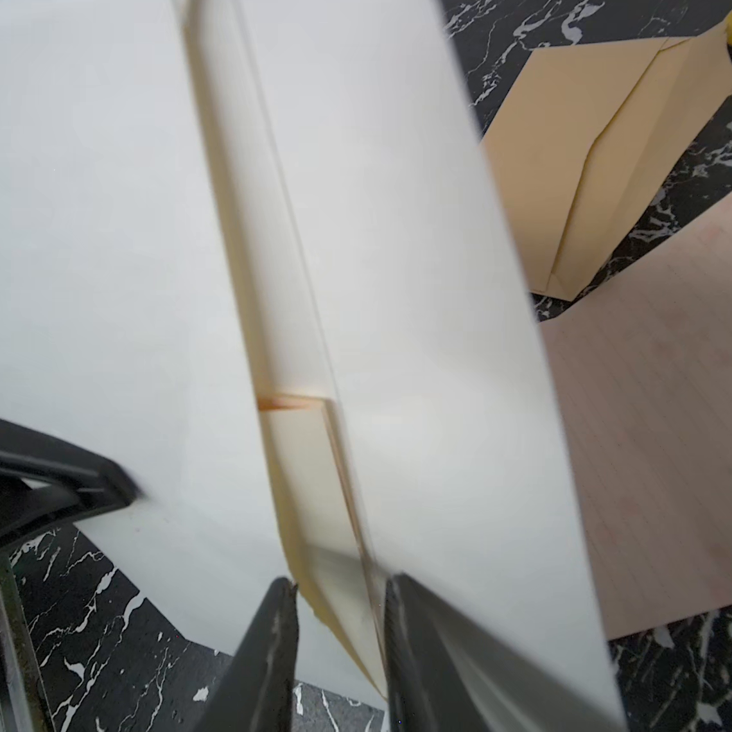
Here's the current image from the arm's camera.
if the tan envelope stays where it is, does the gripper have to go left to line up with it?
No
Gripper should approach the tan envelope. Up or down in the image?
up
